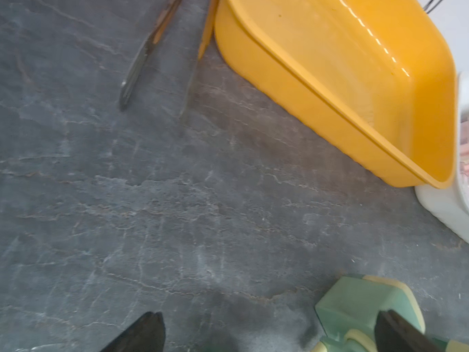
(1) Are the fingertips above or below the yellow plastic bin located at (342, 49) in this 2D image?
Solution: below
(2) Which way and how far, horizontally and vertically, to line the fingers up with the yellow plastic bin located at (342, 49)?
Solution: 4.3 inches right, 4.3 inches up
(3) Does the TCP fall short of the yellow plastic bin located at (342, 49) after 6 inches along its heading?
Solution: yes
